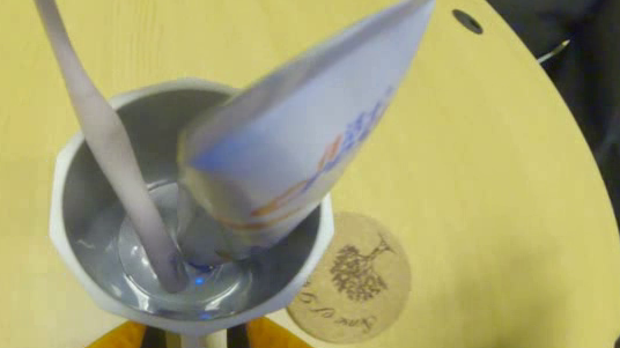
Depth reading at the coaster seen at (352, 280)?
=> 0.242m.
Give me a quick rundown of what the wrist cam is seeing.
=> The camera looks down at a light wooden table with a curved edge. A grey cup with a pale rim holds a pale stick-like item and a whitish tube with blue and orange markings. A round coaster with a dark tree print lies beside it, and orange-and-black gripper parts show at the bottom.
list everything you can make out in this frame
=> A cup, a pale stick-like item, a whitish tube, a round coaster with a tree print, a wooden table and parts of an orange-and-black gripper.
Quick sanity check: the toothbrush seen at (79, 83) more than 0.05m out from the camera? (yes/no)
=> yes
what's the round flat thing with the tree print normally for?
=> Resting drinks on
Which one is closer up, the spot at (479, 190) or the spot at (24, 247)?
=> The spot at (24, 247) is nearer the lens.
